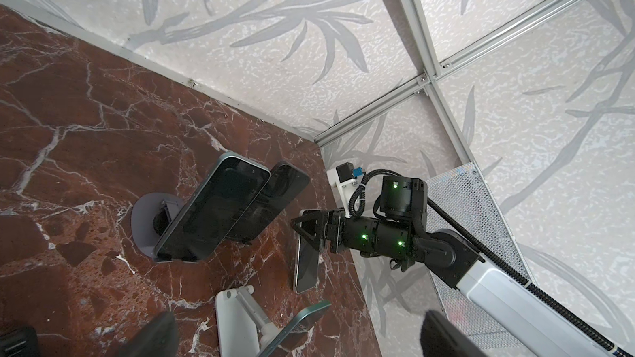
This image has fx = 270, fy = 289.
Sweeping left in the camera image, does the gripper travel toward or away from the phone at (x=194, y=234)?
Toward.
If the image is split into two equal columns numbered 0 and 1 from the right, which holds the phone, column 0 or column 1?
Column 1.
